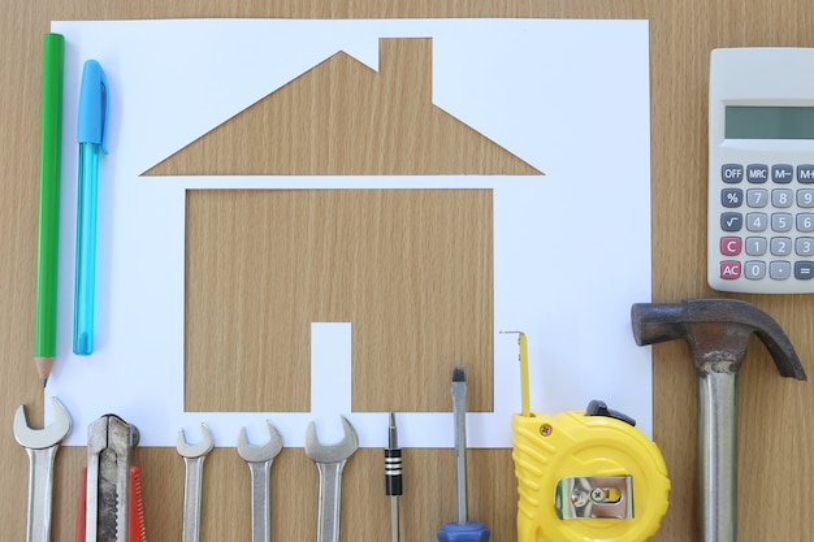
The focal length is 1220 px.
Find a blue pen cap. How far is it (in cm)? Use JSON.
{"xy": [94, 105], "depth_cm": 60.8}
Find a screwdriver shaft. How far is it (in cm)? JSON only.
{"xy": [460, 439], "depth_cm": 59.7}
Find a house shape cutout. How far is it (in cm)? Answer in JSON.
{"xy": [343, 241], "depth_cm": 61.5}
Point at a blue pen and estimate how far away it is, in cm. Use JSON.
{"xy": [89, 198], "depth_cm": 61.2}
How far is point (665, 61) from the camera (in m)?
0.618
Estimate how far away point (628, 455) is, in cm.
58.0
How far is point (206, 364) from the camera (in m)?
0.613
